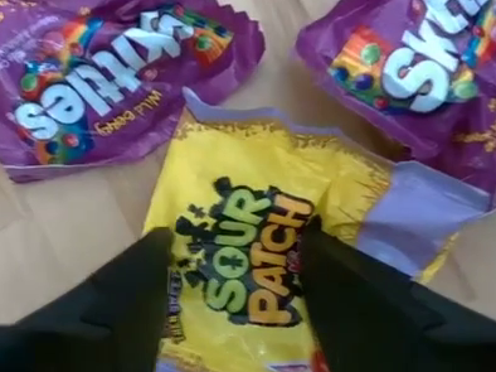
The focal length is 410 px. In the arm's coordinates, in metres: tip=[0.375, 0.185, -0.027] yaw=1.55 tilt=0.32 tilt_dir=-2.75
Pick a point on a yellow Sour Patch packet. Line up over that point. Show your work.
Yellow Sour Patch packet: at (253, 274)
Where the gripper would land: (234, 239)
Error right in the image ≈ 0.005 m
Error up in the image ≈ -0.004 m
Image right, in the arm's axes = (cos(yaw), sin(yaw)) = (cos(1.55), sin(1.55)) = (0.021, 1.000)
Image up, in the arm's axes = (-sin(yaw), cos(yaw)) = (-1.000, 0.021)
Move = error right × image right + error up × image up = 0.005 × (0.021, 1.000) + (-0.004) × (-1.000, 0.021) = (0.004, 0.005) m
New position = tip + move = (0.375, 0.185) + (0.004, 0.005) = (0.379, 0.190) m
Length of the move = √(0.004² + 0.005²) = 0.006 m
Lined up before the move (within 0.02 m)? 0.006 < 0.02, so yes
